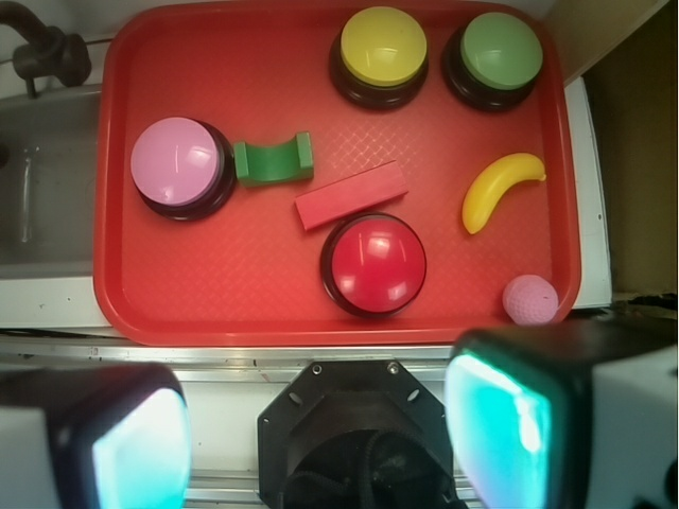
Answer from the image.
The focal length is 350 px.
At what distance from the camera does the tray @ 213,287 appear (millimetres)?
304

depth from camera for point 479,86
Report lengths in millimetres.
294

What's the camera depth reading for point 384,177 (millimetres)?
299

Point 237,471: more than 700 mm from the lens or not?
Nope

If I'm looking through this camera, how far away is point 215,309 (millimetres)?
303

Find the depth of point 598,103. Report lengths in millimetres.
314

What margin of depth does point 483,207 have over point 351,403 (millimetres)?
40

